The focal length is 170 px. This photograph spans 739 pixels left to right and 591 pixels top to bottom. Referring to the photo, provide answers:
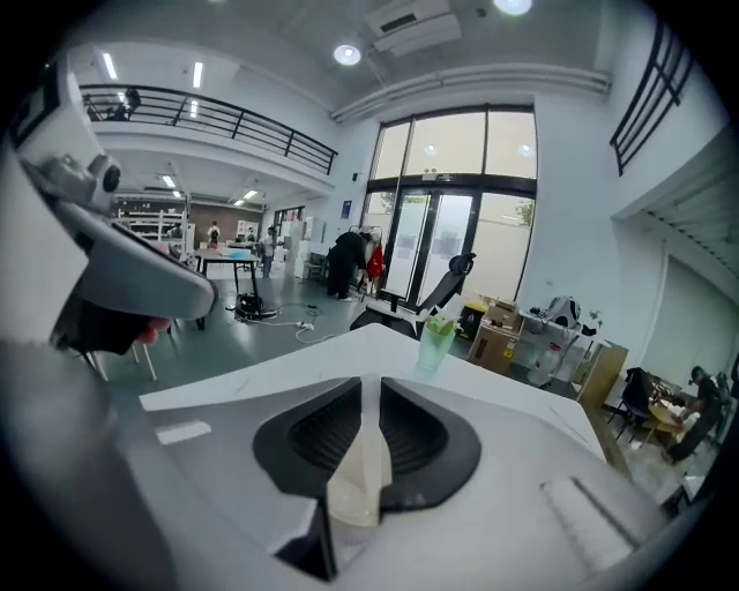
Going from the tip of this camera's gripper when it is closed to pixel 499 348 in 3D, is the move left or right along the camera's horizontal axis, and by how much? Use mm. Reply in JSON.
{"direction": "right", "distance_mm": 1479}

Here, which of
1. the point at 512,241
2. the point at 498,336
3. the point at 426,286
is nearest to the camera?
the point at 498,336

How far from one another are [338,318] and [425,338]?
2200 millimetres

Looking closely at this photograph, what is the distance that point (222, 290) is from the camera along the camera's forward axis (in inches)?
102.51

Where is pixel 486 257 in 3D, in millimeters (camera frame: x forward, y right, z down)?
(2533, 1885, -574)

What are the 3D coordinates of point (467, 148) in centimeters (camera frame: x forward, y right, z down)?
(243.0, 176.0, -267.3)

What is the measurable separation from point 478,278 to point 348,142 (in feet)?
15.32

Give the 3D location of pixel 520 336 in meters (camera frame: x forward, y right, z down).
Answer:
(1.619, 1.705, 0.500)

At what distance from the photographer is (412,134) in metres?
3.09

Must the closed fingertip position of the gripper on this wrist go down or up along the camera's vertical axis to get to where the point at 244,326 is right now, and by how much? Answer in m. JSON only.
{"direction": "down", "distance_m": 0.340}

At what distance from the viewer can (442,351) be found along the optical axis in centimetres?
41.4

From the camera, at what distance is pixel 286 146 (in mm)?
3171

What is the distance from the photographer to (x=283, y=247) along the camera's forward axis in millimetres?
5068

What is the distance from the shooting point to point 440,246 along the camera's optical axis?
9.985 feet

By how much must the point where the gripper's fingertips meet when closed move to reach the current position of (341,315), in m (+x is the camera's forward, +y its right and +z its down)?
(2.508, -0.455, 0.293)

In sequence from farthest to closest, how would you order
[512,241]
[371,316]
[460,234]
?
[460,234] > [512,241] > [371,316]

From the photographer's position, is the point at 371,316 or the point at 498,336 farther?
the point at 498,336

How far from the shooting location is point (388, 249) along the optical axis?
372.7 cm

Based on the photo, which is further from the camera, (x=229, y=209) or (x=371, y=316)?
(x=229, y=209)

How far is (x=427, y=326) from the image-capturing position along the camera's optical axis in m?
0.43

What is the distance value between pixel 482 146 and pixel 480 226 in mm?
1556

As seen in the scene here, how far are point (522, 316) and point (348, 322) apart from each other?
7.462 ft

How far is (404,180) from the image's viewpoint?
330.1 centimetres

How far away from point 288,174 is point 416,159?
9.508 ft

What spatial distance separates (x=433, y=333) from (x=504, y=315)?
7.194 feet

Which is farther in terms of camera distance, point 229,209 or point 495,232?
point 229,209

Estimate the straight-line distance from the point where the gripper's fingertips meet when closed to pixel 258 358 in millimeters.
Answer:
1710
